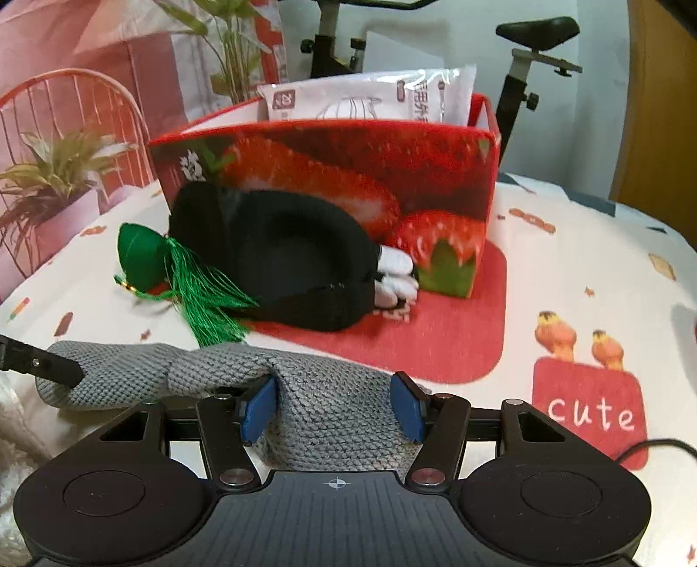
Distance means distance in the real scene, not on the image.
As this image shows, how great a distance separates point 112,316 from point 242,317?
0.486 ft

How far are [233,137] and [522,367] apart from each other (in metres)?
0.26

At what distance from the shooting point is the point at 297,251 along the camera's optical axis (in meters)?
0.21

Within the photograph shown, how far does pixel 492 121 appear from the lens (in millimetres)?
188

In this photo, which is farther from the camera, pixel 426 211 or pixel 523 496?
pixel 426 211

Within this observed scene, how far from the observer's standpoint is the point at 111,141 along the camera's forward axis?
0.43m

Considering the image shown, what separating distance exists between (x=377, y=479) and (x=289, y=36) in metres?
1.17

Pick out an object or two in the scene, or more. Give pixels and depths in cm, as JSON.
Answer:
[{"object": "black plush toy", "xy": [288, 257], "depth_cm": 21.3}, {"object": "exercise bike", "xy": [527, 66], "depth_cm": 55.6}, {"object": "white plastic packet", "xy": [370, 96], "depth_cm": 32.1}, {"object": "red box", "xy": [392, 175], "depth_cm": 18.9}, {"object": "red mat", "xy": [453, 340], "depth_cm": 20.8}]

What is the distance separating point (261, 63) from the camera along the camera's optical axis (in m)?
0.67

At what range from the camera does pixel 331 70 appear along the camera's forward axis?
31.79 inches

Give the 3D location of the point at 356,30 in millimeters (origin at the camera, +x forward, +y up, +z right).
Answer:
(884, 1012, 77)

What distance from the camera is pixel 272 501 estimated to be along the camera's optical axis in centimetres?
5.4

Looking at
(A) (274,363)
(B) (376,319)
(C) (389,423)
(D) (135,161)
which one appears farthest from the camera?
(D) (135,161)

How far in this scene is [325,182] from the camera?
8.35 inches

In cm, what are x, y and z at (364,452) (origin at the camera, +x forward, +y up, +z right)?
(11.8, -5.8, 1.1)

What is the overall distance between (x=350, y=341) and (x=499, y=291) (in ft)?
0.42

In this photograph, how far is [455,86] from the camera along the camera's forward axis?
28.4 cm

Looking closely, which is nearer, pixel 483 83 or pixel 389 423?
pixel 389 423
